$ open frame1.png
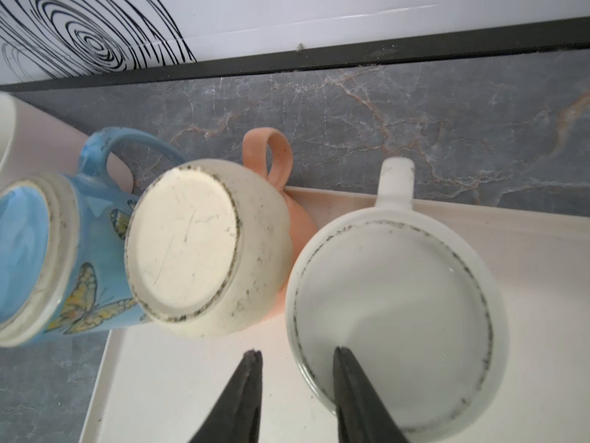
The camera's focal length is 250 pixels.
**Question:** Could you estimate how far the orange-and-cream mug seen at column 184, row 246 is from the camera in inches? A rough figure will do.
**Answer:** 5

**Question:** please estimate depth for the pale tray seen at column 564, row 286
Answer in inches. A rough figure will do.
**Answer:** 5

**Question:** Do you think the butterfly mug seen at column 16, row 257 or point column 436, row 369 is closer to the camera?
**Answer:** point column 436, row 369

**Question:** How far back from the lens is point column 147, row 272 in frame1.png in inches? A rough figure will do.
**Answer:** 5

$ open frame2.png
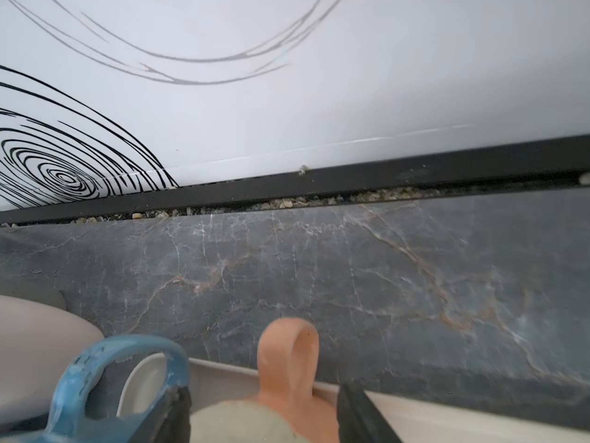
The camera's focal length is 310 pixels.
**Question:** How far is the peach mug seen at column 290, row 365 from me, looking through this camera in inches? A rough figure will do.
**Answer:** 6

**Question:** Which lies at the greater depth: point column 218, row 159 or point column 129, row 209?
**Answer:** point column 129, row 209

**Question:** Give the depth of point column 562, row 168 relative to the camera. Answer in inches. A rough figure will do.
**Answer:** 8

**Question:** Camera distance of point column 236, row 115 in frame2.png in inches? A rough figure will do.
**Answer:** 9

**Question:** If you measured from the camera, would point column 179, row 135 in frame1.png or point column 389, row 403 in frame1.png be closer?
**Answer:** point column 389, row 403 in frame1.png

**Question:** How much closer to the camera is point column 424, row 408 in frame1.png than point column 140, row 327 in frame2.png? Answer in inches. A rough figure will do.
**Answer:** 7

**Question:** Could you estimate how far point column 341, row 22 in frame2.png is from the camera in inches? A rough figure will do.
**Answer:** 6

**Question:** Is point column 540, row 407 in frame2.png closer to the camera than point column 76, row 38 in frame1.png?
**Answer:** Yep.

